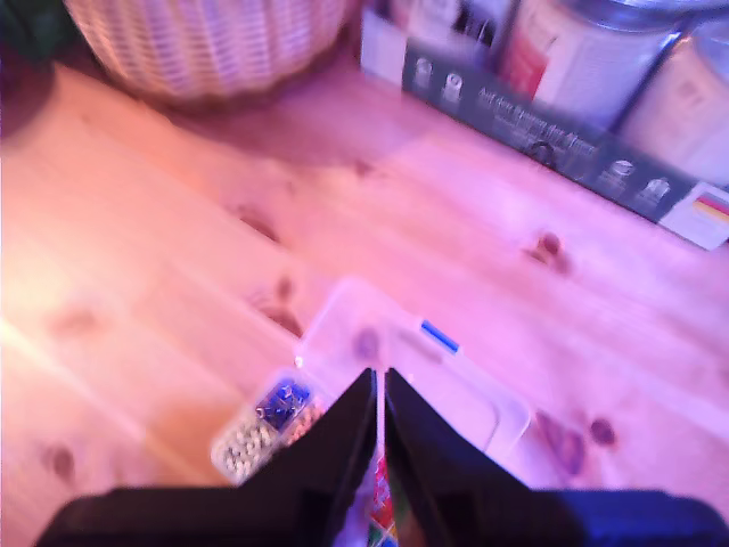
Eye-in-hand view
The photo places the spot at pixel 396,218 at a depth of 0.367 m.
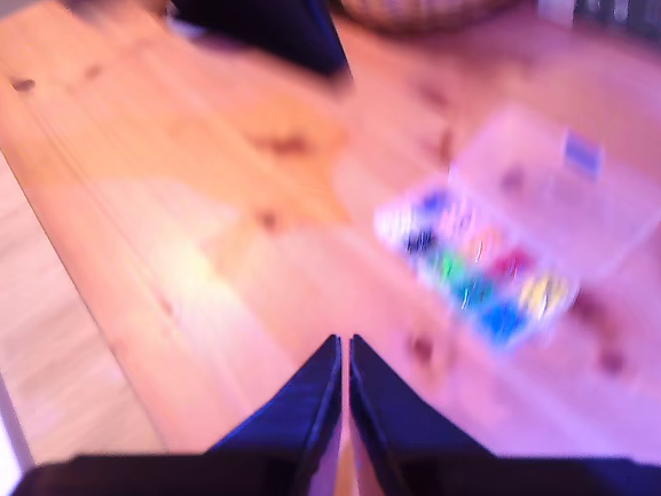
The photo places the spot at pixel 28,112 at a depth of 0.560 m.
